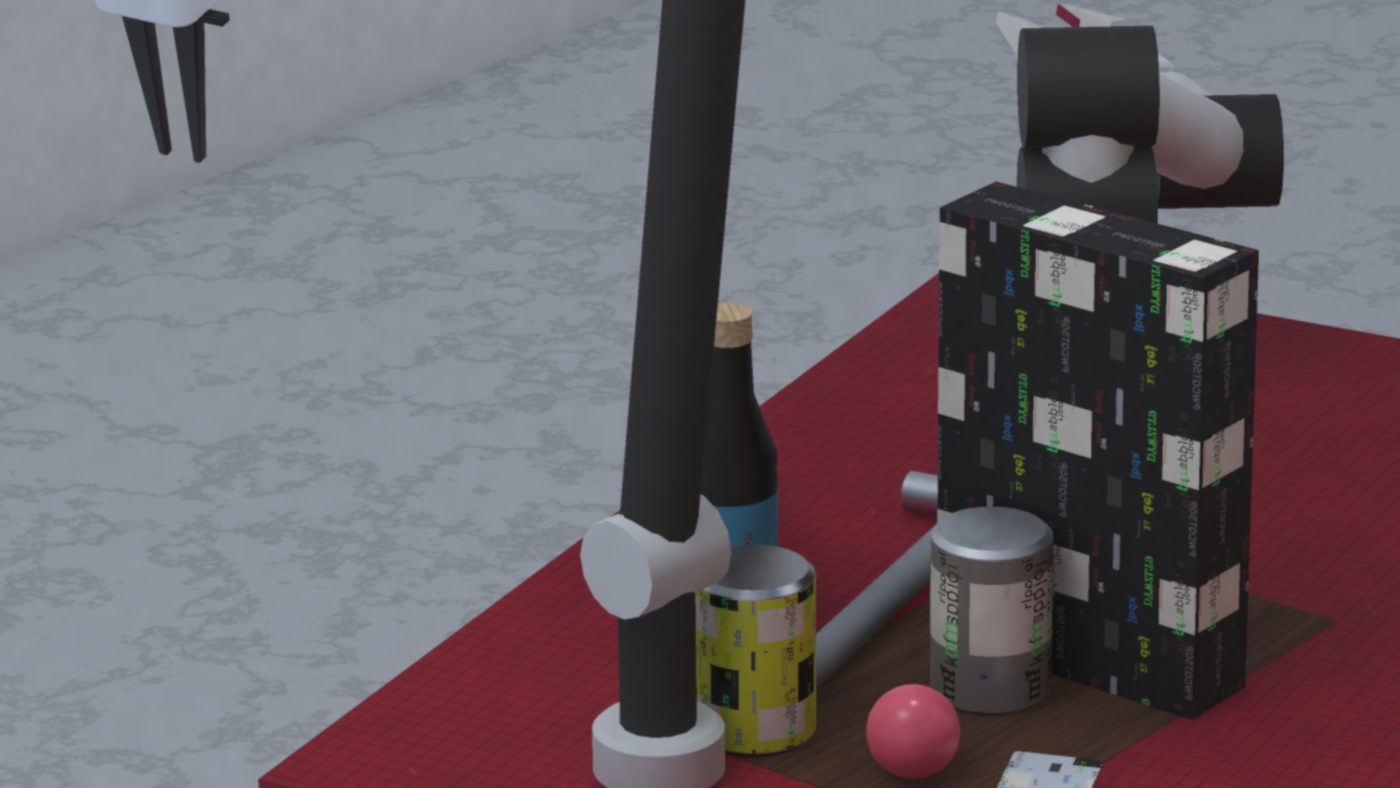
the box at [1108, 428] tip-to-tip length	0.30 meters.
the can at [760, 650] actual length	0.13 meters.
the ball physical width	0.05 meters.
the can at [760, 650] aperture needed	0.07 meters.
